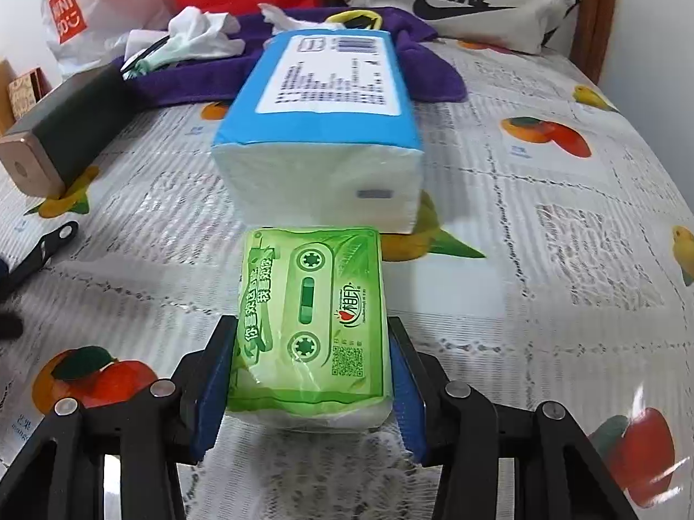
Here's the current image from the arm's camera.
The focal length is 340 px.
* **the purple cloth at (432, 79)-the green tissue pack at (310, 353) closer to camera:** The green tissue pack.
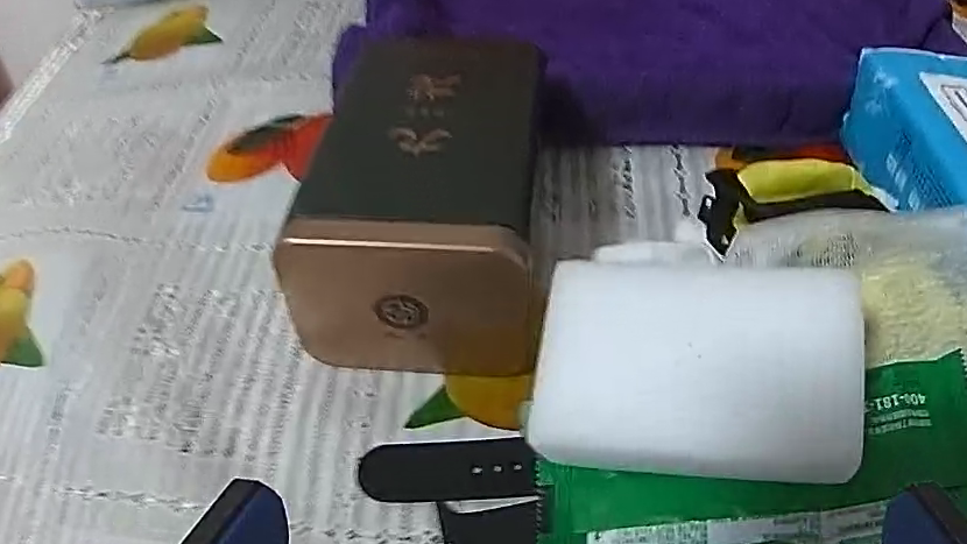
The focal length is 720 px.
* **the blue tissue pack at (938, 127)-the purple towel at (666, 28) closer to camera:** The blue tissue pack.
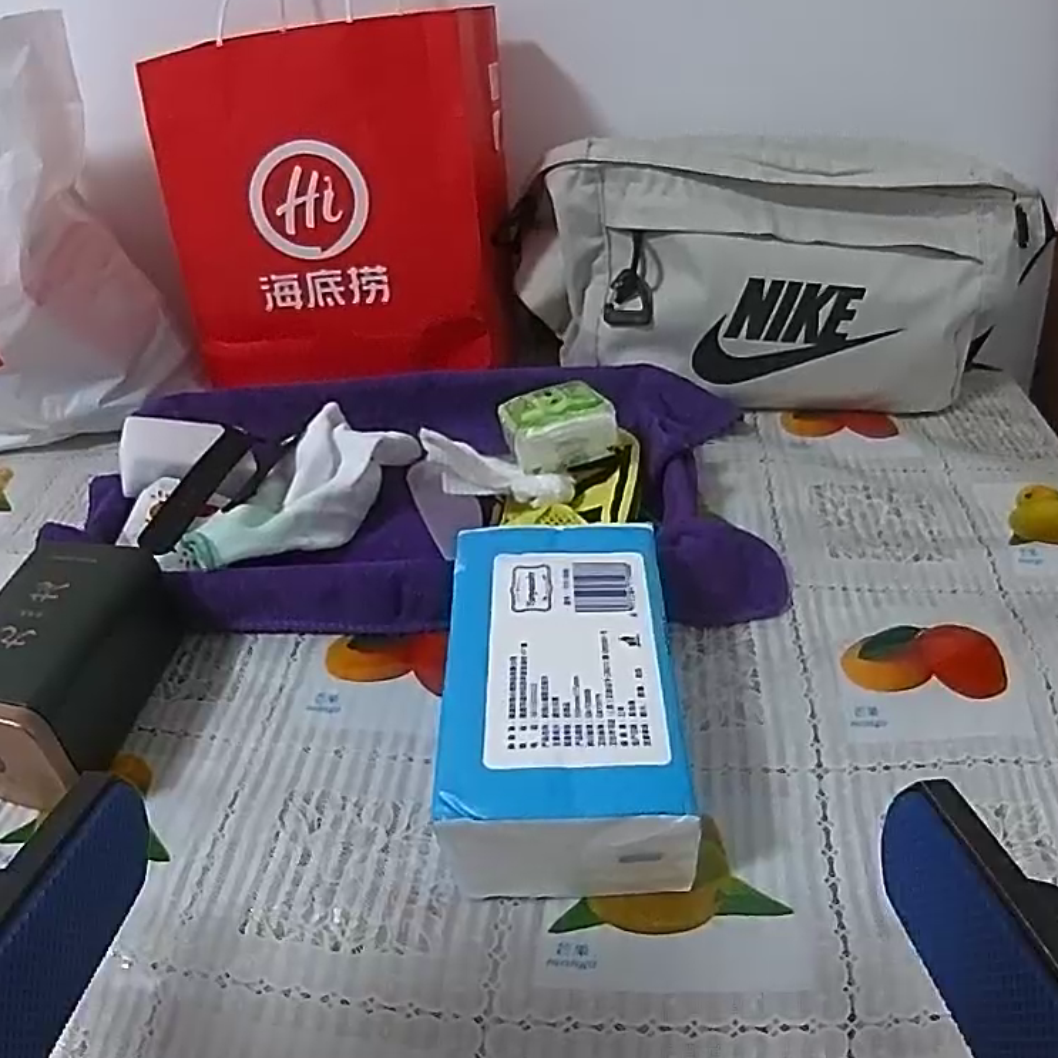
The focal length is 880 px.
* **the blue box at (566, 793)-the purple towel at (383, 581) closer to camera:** The blue box.
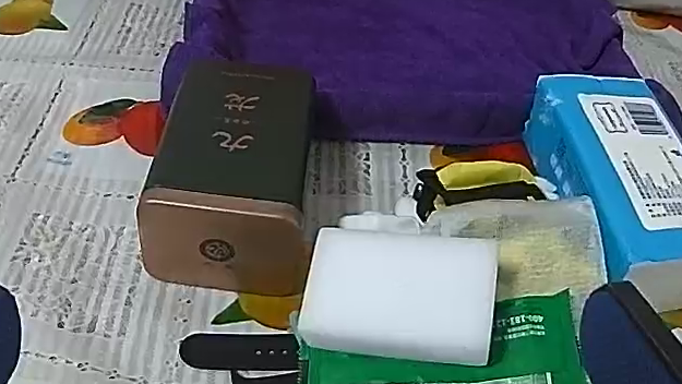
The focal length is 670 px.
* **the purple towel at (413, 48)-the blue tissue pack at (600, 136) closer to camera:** The blue tissue pack.
